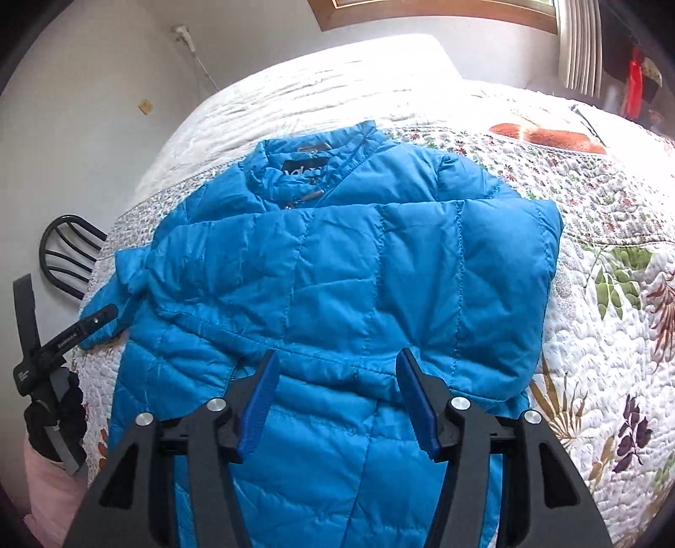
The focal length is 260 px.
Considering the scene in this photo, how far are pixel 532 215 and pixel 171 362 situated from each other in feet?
1.167

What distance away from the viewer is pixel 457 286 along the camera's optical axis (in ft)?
0.527

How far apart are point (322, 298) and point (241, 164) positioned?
260mm

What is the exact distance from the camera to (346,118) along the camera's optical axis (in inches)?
13.36

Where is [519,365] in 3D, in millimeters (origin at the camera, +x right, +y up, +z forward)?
(112, -48, 125)

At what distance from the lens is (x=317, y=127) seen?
351mm

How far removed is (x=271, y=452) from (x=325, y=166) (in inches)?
11.15

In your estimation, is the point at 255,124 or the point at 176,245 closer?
the point at 176,245

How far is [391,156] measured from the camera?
0.240 m

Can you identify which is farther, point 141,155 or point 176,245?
point 141,155

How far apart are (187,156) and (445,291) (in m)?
0.677

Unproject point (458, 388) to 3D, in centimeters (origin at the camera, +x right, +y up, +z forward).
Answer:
(7.3, -6.1, 13.6)

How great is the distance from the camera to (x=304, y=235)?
224 mm

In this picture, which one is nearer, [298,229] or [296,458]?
[296,458]

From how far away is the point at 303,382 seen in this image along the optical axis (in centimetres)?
17.7

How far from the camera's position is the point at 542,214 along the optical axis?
0.466 ft

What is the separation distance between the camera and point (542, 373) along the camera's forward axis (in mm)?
141

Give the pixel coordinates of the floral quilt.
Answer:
(611, 235)
